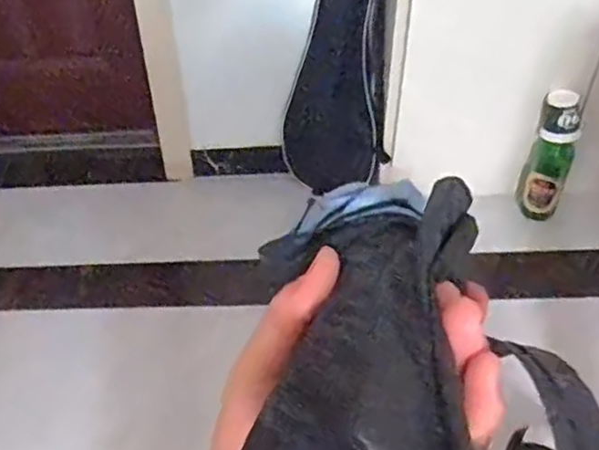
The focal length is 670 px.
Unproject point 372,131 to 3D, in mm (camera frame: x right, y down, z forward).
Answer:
(145, -190, 1387)

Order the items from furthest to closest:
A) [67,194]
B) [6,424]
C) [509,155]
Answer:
[67,194] → [509,155] → [6,424]

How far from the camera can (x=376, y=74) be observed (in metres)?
1.318

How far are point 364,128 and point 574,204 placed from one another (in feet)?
1.651

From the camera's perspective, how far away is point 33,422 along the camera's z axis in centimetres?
121.2

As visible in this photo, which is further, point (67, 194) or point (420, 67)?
point (67, 194)

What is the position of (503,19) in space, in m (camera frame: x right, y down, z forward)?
(0.355, -0.362, 1.220)

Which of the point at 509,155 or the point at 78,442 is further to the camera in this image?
the point at 509,155

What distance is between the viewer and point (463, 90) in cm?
132.0

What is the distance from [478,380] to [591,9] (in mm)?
1150

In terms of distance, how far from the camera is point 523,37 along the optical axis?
1246mm

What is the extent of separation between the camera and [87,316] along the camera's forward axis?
125.7cm

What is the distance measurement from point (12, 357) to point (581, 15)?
1.187 m

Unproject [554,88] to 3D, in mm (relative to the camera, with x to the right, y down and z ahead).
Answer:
(471, -255, 1311)

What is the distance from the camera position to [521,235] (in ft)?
5.251

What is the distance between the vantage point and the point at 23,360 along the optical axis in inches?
48.05

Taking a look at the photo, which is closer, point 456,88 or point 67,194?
point 456,88

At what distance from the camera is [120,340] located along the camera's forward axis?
4.111 ft

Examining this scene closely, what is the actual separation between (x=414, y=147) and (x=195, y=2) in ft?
1.767

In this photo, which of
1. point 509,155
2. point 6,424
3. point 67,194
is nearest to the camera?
point 6,424

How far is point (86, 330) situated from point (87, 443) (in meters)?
0.203

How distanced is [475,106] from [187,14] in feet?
1.997

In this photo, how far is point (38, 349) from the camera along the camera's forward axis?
1.228m
